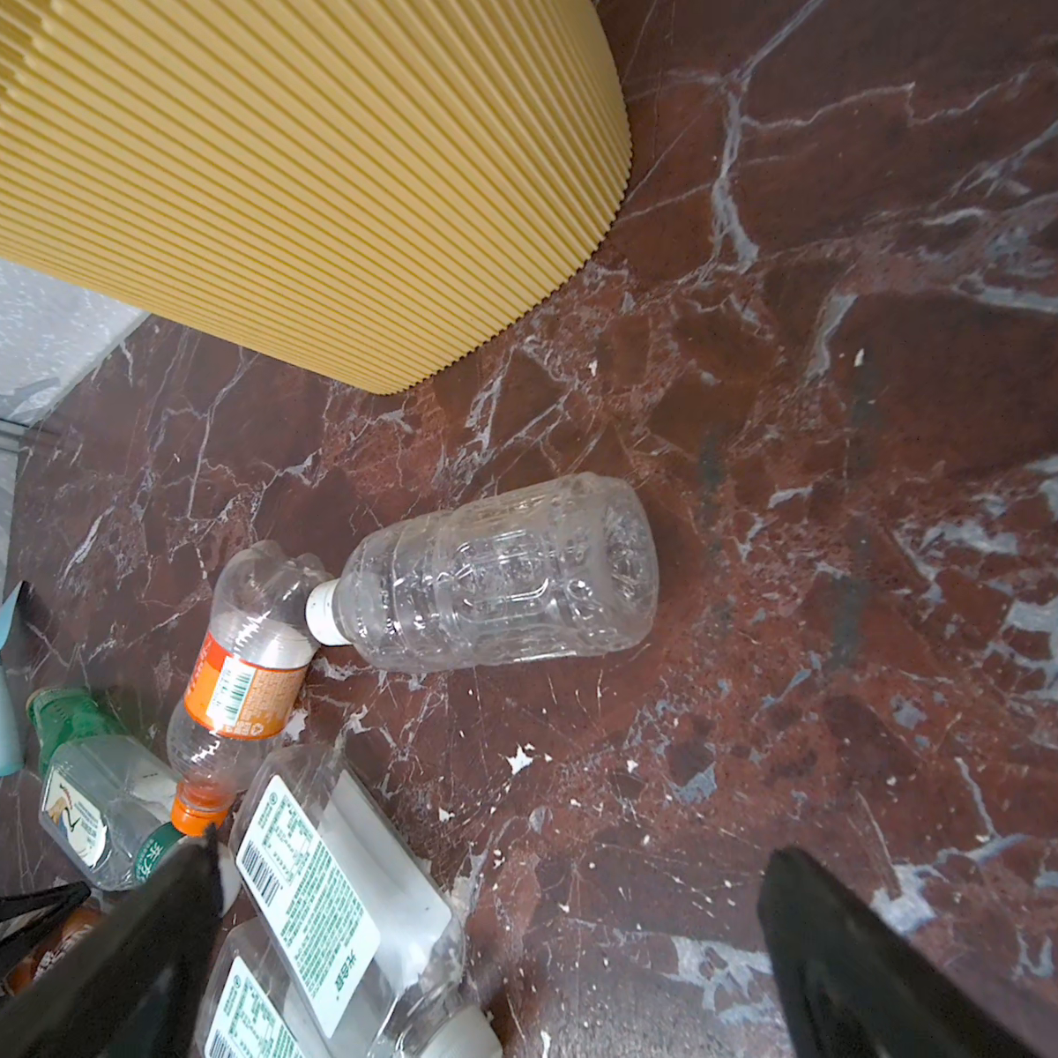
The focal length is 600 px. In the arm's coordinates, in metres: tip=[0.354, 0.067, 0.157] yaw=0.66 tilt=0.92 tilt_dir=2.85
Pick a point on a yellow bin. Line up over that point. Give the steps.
Yellow bin: pixel (207, 182)
Spot straight below the gripper: (732, 767)
Offset right in the picture ≈ -0.100 m
Offset up in the picture ≈ 0.173 m
Picture right, in the arm's axes = (cos(yaw), sin(yaw)) = (cos(0.66), sin(0.66)) = (0.790, 0.613)
Picture up, in the arm's axes = (-sin(yaw), cos(yaw)) = (-0.613, 0.790)
Move = offset right × picture right + offset up × picture up = -0.100 × (0.790, 0.613) + 0.173 × (-0.613, 0.790) = (-0.185, 0.075) m
New position = tip + move = (0.354, 0.067) + (-0.185, 0.075) = (0.169, 0.142) m
Distance to move = √((-0.185)² + 0.075²) = 0.200 m
Lined up already (within 0.02 m)? 0.200 ≥ 0.02, so no
